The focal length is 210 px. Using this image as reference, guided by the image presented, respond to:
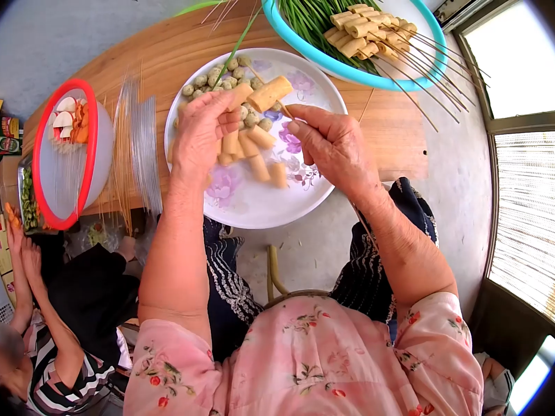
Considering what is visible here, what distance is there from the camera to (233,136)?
357 millimetres

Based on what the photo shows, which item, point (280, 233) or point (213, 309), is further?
point (280, 233)

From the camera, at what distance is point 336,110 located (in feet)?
1.185

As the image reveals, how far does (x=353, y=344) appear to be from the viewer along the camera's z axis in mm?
215

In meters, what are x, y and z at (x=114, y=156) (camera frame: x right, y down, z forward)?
(-0.391, -0.122, 0.392)

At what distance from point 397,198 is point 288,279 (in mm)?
519

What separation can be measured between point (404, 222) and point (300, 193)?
21.8 centimetres

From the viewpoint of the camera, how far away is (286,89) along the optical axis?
8.29 inches

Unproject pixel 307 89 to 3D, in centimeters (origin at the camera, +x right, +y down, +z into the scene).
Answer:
(6.0, -22.9, 36.6)

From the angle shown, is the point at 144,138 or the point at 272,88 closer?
the point at 272,88

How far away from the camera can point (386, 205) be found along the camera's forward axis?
0.203 meters

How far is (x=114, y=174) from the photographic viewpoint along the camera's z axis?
40.1cm

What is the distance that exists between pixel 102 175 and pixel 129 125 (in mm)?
146

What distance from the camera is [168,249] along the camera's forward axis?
21.7cm

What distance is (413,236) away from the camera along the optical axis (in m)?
0.212

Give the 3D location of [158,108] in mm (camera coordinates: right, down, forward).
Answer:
(-264, -222, 384)

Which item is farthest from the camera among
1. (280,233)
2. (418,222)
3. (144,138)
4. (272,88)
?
(280,233)

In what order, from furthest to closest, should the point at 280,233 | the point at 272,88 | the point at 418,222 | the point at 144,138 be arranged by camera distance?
the point at 280,233 → the point at 144,138 → the point at 418,222 → the point at 272,88

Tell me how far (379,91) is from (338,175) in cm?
31.3

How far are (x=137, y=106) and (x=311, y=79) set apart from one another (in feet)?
1.279

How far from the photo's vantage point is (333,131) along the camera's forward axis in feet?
0.627

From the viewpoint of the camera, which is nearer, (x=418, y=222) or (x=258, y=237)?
(x=418, y=222)

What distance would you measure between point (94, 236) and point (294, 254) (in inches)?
36.69
